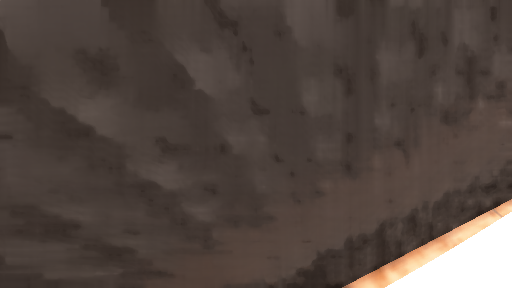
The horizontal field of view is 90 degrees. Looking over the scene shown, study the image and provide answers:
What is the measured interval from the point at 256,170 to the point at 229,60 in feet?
0.257

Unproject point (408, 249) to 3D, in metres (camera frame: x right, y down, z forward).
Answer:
(0.287, 0.198, 0.479)

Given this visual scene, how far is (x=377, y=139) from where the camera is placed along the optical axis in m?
0.192

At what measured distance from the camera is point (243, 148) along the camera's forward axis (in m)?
0.148

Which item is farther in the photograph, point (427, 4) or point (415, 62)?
point (415, 62)

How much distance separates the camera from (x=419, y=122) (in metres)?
0.197

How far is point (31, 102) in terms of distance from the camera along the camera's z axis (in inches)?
3.70

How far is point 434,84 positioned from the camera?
0.564 ft

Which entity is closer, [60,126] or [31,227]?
[60,126]

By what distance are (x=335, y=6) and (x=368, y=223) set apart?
27.1cm

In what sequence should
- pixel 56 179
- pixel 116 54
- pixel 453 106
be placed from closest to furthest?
pixel 116 54 → pixel 56 179 → pixel 453 106

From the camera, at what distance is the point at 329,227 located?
273 millimetres

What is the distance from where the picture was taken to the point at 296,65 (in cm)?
12.4

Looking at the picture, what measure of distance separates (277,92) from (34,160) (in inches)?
4.44

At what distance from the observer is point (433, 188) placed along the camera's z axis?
1.005 feet

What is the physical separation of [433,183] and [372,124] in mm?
181

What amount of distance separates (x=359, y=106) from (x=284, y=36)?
75 mm

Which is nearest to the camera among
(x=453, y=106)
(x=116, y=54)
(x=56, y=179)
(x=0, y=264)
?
(x=116, y=54)

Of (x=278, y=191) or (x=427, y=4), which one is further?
(x=278, y=191)

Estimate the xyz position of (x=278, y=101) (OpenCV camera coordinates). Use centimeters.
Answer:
(1.2, -2.2, 13.4)

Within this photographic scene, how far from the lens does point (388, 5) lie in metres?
0.119

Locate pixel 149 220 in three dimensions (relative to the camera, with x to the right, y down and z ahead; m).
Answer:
(-0.067, 0.048, 0.162)

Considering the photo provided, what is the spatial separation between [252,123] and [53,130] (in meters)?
0.088
